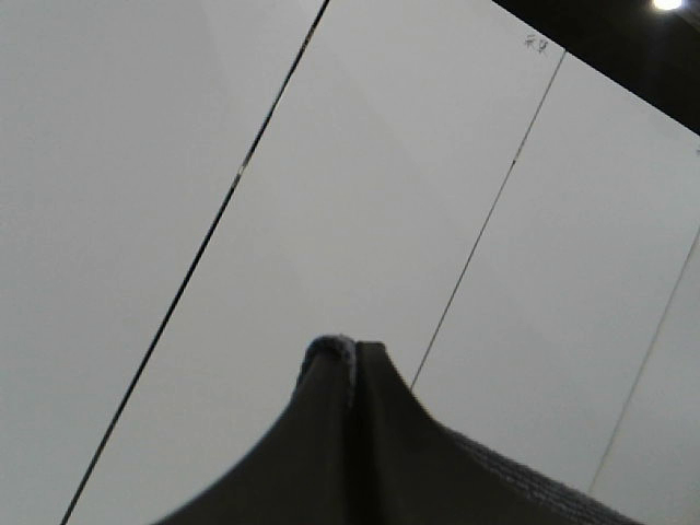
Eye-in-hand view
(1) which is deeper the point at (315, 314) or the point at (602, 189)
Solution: That's the point at (602, 189).
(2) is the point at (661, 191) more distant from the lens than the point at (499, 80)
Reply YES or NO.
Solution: YES
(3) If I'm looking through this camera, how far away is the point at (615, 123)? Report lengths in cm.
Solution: It's roughly 93.5 centimeters from the lens.
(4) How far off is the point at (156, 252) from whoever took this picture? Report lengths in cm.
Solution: 67.9 centimeters, roughly.
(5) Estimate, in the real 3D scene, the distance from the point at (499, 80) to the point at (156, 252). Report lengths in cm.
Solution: About 56.9 centimeters, straight-line.
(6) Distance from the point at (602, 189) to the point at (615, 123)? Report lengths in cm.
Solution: About 11.7 centimeters.
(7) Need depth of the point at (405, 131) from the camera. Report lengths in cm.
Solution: Maybe 79.6 centimeters.
